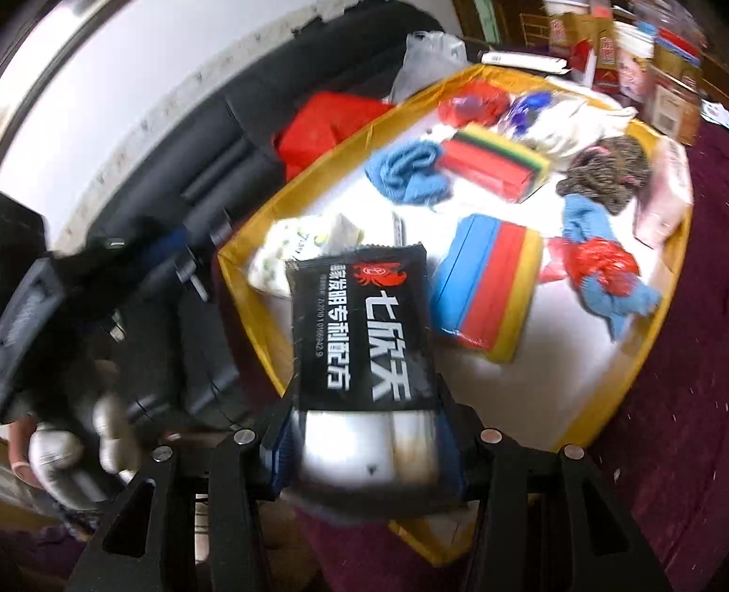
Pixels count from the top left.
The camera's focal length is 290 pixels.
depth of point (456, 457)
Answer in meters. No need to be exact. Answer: 0.07
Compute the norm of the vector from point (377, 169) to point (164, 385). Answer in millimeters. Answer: 832
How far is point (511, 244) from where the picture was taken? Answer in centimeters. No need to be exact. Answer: 14
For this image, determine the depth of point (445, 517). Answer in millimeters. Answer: 103
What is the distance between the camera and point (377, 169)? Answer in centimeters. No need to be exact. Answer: 18
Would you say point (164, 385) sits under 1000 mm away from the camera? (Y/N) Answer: Y
